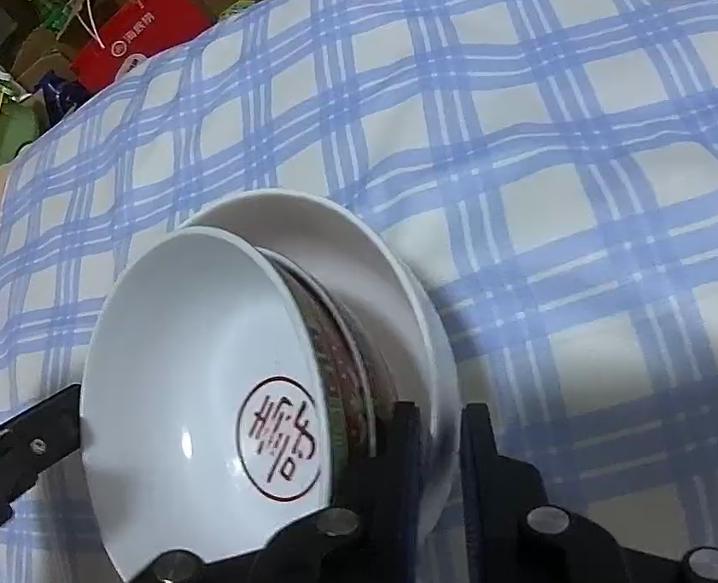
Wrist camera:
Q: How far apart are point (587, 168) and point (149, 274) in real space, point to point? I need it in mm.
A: 151 millimeters
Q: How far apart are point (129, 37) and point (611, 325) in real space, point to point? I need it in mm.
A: 883 millimeters
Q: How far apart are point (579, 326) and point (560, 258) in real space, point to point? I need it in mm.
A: 23 millimeters
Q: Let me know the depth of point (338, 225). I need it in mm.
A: 146 millimeters
